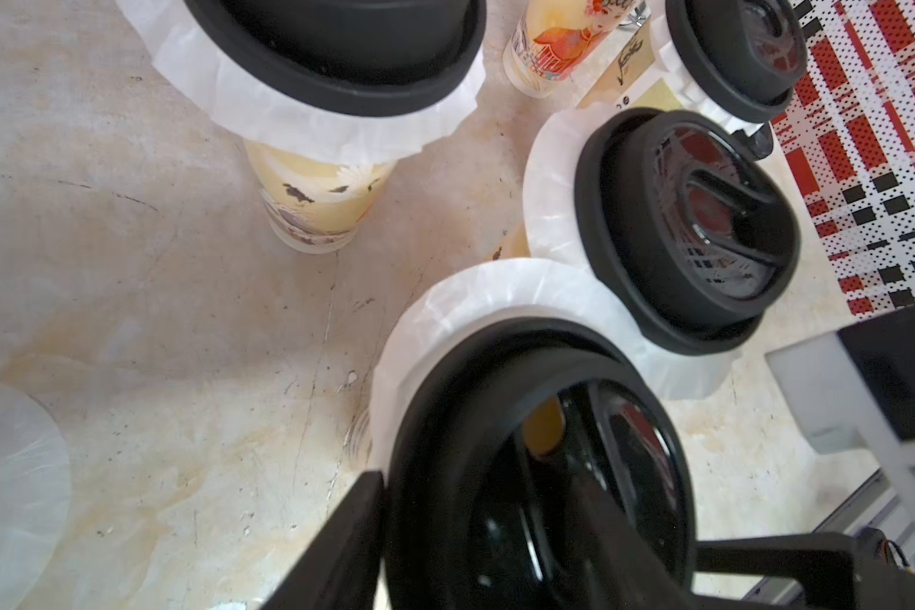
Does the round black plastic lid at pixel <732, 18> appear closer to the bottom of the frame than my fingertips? No.
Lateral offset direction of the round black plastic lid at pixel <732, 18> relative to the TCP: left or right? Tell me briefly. From what I can see, right.
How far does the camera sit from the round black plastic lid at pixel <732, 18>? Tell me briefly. Roughly 18.2 cm.
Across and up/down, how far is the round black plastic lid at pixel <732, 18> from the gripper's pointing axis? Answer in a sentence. Shift 11.9 cm to the right and 10.1 cm up.
